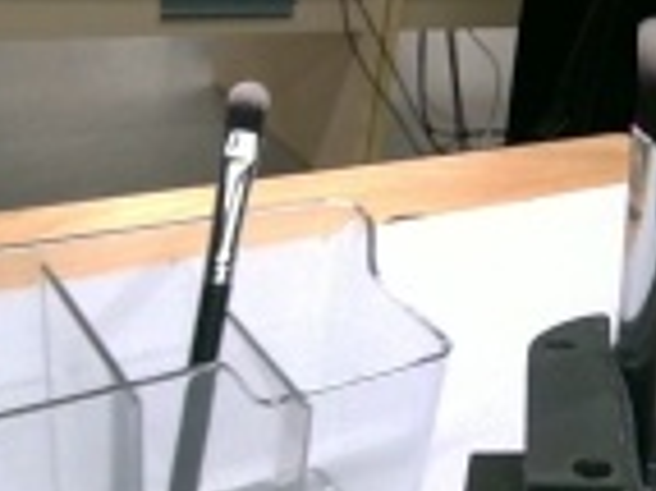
Does pixel (355,387) or pixel (57,20) sit farther from the camera?
A: pixel (355,387)
B: pixel (57,20)
B
For this image, determine the depth of the organizer located at (144,461).
A: 224 millimetres
B: 64 millimetres
C: 34 millimetres
D: 120 millimetres
A
Is pixel (511,273) nearer the camera than pixel (305,112) is?
A: Yes
B: No
A
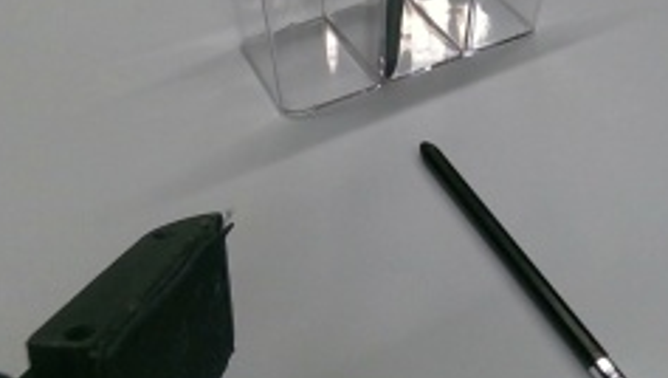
Does pixel (215,15) or pixel (328,108) sit farther from the camera?
A: pixel (215,15)
B: pixel (328,108)
A
For this image, determine the depth of pixel (302,244).
A: 210 millimetres
B: 122 millimetres
A
